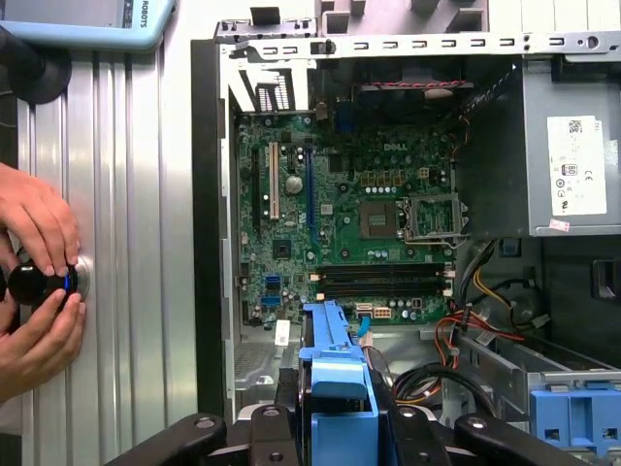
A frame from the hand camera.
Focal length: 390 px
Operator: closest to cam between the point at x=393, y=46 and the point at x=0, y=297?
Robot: the point at x=393, y=46
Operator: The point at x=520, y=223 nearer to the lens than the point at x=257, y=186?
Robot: yes
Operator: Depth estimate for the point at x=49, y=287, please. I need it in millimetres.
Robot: 415 mm
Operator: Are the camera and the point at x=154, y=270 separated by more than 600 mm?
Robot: no
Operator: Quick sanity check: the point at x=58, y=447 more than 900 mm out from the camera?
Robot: no
